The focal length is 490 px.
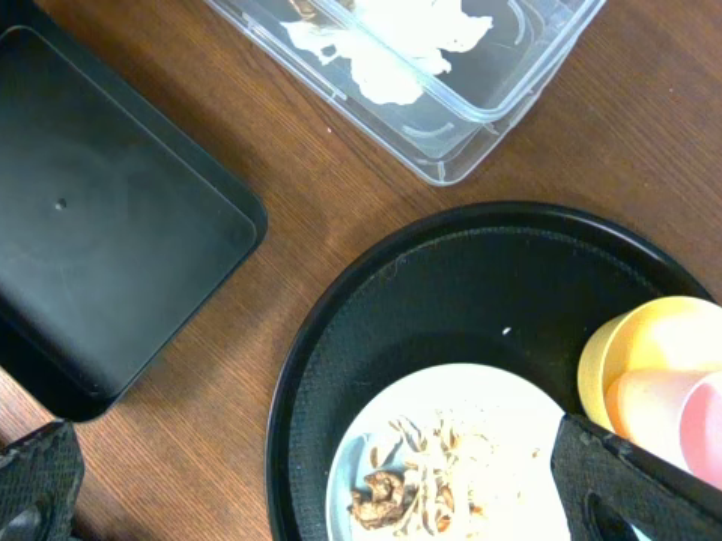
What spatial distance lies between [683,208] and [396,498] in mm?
321

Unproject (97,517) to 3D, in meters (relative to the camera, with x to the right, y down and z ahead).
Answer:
(-0.178, 0.167, 0.313)

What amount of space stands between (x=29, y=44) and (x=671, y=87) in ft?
1.683

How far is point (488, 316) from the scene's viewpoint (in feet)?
1.216

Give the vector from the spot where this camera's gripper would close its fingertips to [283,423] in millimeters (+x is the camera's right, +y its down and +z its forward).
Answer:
(-45, 72, 240)

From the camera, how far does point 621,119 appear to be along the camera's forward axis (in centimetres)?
41.4

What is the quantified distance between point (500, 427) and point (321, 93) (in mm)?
280

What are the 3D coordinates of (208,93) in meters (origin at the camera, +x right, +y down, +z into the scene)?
(-0.117, -0.135, 0.364)

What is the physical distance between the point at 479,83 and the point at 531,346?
20.6 centimetres

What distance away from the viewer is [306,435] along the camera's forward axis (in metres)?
0.340

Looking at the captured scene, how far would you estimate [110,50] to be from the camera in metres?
0.357

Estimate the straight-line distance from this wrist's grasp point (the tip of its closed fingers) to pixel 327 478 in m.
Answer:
0.268

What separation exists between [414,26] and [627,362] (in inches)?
11.36

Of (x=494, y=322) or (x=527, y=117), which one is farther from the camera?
(x=527, y=117)

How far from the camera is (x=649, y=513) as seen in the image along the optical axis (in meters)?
0.073

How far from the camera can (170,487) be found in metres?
0.323

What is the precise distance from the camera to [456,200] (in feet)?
1.255

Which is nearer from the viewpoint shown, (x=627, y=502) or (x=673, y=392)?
(x=627, y=502)

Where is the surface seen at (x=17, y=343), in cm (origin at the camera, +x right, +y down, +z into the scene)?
(-23.6, 5.0, 31.4)

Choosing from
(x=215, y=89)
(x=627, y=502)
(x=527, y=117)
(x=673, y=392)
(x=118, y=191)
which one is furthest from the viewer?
(x=527, y=117)

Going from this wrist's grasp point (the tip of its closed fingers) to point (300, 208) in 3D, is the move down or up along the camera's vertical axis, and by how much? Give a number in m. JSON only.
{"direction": "up", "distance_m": 0.080}

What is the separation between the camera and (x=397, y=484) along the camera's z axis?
1.093 feet

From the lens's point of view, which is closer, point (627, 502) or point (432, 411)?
point (627, 502)

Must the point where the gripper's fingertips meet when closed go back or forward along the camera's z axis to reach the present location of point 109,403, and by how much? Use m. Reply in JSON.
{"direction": "forward", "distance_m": 0.206}

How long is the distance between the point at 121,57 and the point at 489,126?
28.9 cm

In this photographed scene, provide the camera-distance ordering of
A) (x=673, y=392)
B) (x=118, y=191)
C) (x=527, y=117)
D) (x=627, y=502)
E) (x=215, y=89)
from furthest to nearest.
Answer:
(x=527, y=117), (x=215, y=89), (x=118, y=191), (x=673, y=392), (x=627, y=502)

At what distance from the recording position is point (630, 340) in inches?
14.16
